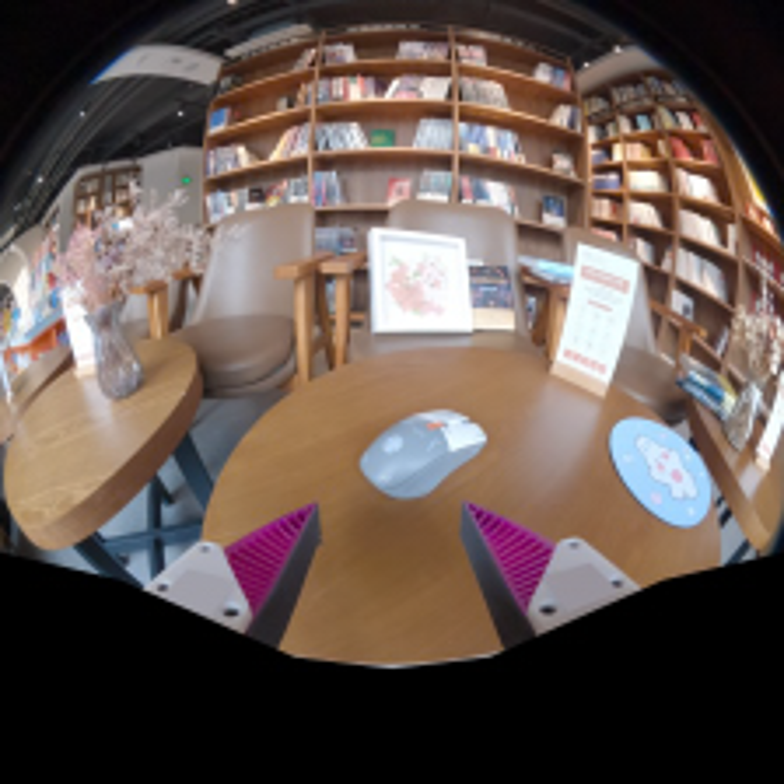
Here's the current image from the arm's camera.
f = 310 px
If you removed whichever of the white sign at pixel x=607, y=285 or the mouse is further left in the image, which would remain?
the white sign
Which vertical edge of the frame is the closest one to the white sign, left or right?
right
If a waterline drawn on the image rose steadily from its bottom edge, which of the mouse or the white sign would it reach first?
the mouse
